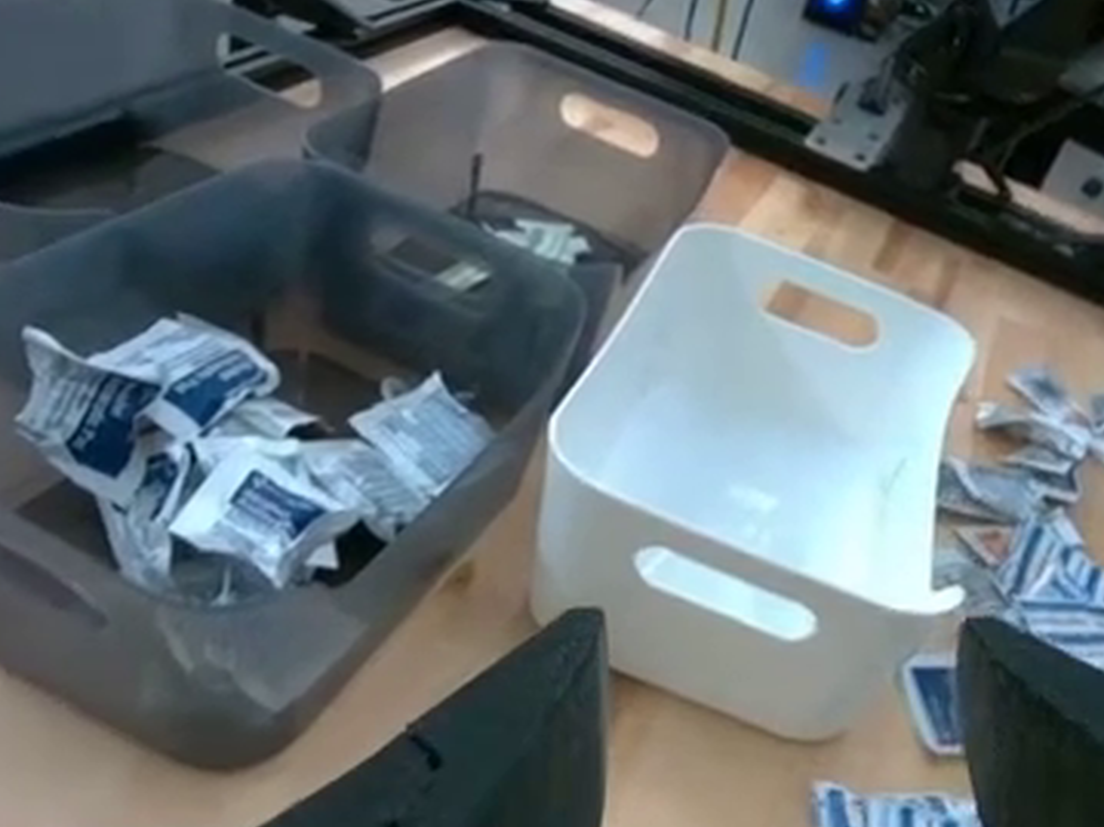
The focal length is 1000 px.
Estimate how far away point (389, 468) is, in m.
0.36
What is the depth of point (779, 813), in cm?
32.2
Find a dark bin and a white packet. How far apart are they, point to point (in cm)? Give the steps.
Dark bin: pixel (281, 241), depth: about 38.5 cm
White packet: pixel (90, 398), depth: about 30.8 cm
Difference across the image: about 7.3 cm
Depth difference = 38.5 - 30.8 = 7.7 cm
Straight-line distance = sqrt(difference across the image^2 + depth difference^2) = sqrt(7.3^2 + 7.7^2) = 10.6 cm
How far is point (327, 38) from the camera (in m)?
0.62
